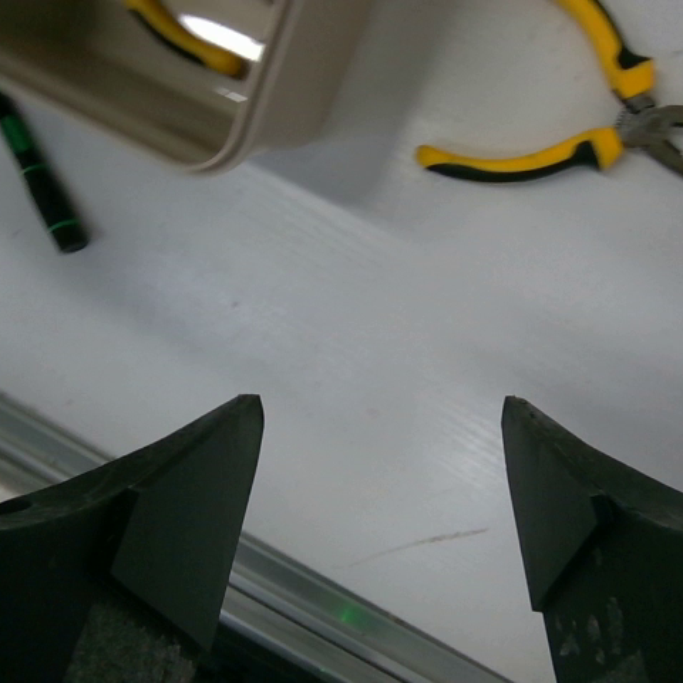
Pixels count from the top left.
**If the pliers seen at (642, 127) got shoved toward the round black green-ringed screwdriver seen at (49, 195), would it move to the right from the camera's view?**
no

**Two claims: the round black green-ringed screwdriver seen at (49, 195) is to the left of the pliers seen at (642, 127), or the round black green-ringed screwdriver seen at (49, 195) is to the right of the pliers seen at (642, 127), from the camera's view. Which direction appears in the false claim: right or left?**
right

